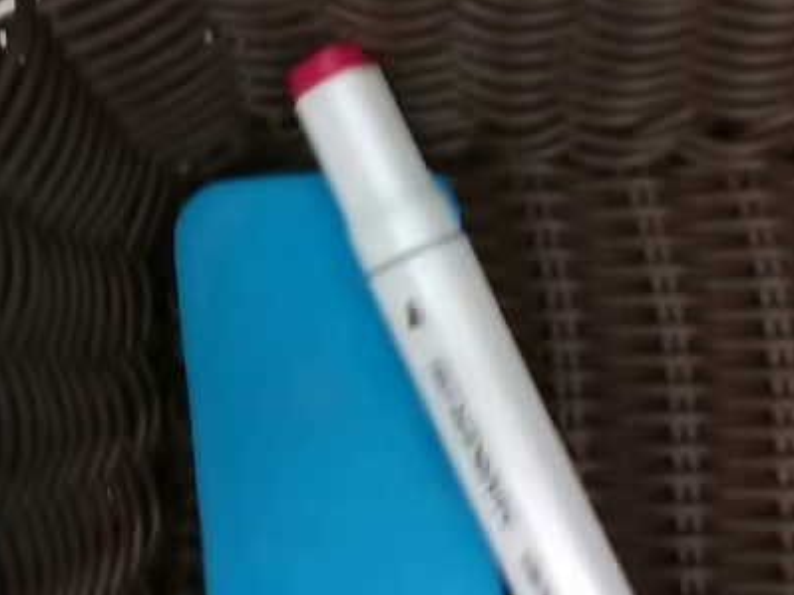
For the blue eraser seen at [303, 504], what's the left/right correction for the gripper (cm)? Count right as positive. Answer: -1.7
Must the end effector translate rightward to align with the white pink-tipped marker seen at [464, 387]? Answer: yes
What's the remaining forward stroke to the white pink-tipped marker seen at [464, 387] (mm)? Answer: 106
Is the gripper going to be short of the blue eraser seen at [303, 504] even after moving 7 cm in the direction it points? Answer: yes
